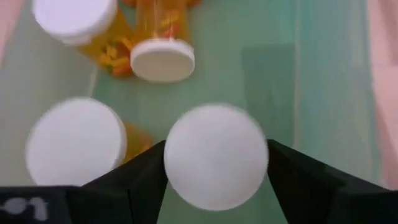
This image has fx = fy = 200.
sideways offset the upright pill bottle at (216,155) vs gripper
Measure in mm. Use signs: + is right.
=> -3
